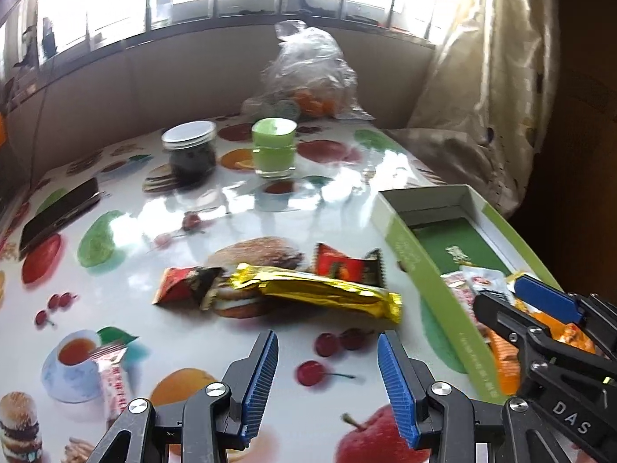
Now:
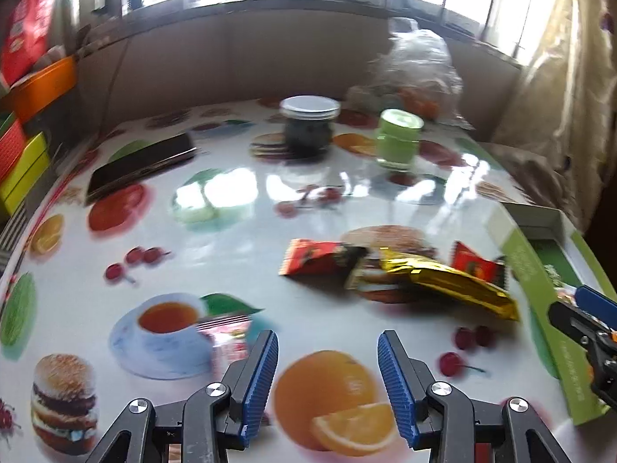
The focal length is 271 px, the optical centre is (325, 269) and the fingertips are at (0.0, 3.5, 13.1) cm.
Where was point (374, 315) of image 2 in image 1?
[229, 331]
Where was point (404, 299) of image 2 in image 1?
[259, 312]
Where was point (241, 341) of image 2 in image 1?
[117, 365]
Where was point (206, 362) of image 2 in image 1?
[102, 386]
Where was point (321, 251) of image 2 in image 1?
[177, 278]
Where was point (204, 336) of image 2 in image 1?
[95, 364]
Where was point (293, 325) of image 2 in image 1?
[160, 348]
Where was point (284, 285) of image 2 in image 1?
[156, 312]
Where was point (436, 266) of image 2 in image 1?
[284, 276]
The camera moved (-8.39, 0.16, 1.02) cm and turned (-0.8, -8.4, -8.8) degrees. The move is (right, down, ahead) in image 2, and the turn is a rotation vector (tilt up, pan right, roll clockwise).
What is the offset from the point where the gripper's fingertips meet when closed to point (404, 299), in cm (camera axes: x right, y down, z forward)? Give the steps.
Match in image 1: (259, 312)
Lens distortion: small
With the camera's turn undone = (259, 312) rotated by (0.8, 8.4, 8.8) degrees = (295, 300)
Parallax in x = 295 - 404 = -109 px
Pixels from centre = 295 - 325 = -30 px
Depth = (focal length × move right - pixels from centre × move ahead) / parallax = (271 × (-8.39) - (-30) × 1.02) / (-109) = (-2273.69 - (-30.6)) / (-109) = -2243.09 / (-109) = 20.6 cm
Right of the camera ≈ 6.2 cm
Down from the camera ≈ 2.4 cm
From the fingertips = (right, down, depth) - fingertips = (6.2, 2.4, 20.6) - (0.0, 3.5, 13.1) = (6.2, -1.1, 7.5) cm
Would closing now pinch that exact spot? no
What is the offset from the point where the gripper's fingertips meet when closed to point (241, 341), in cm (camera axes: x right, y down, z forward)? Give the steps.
Match in image 1: (117, 365)
Lens distortion: too large to triangulate
Depth ≈ 15.1 cm
Right of the camera ≈ -4.9 cm
Down from the camera ≈ 4.3 cm
From the fingertips = (right, down, depth) - fingertips = (-4.9, 4.3, 15.1) - (0.0, 3.5, 13.1) = (-4.9, 0.8, 2.0) cm
Would closing now pinch that exact spot? no
